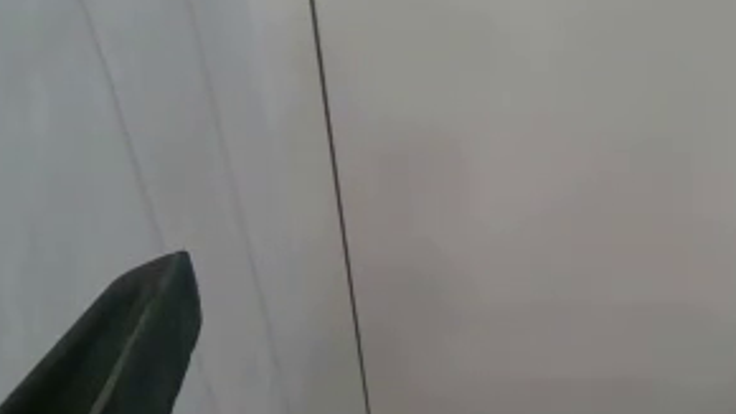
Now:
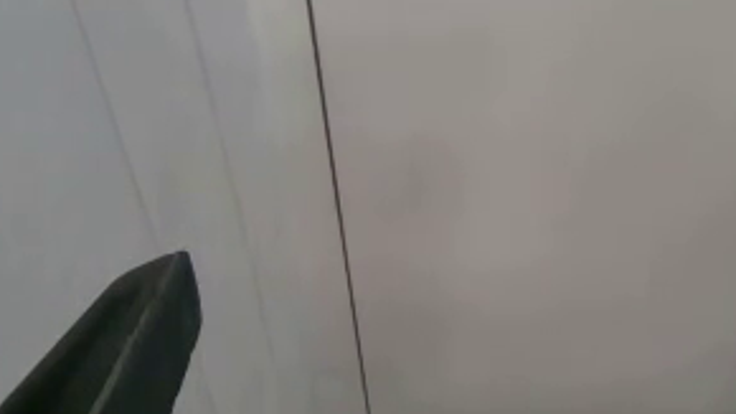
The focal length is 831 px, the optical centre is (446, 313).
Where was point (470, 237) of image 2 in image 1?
[472, 387]
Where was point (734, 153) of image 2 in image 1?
[692, 327]
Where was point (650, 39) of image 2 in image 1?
[620, 250]
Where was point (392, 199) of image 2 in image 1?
[406, 361]
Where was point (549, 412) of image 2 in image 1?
out of view
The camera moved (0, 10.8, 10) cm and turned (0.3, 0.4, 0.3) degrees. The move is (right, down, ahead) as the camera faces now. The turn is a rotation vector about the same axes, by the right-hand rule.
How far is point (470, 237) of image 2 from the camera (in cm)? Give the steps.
Same point in image 1: (472, 387)
Lens distortion: small
With the camera's turn undone = (472, 387) rotated by (-0.3, -0.4, -0.3) degrees = (467, 391)
Parallax in y = 391 - 237 = 154 px
Pixels from centre = 391 - 313 = 78 px
Depth = (focal length × move down - pixels from centre × move ahead) / parallax = (831 × 10.8 - 78 × 10) / 154 = (8974.8 - 780) / 154 = 8194.8 / 154 = 53.2 cm
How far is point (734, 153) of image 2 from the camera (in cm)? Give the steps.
Same point in image 1: (692, 327)
Lens distortion: small
With the camera's turn undone = (692, 327) rotated by (-0.3, -0.4, -0.3) degrees = (686, 330)
Parallax in y = 330 - 153 = 177 px
Pixels from centre = 330 - 313 = 17 px
Depth = (focal length × move down - pixels from centre × move ahead) / parallax = (831 × 10.8 - 17 × 10) / 177 = (8974.8 - 170) / 177 = 8804.8 / 177 = 49.7 cm
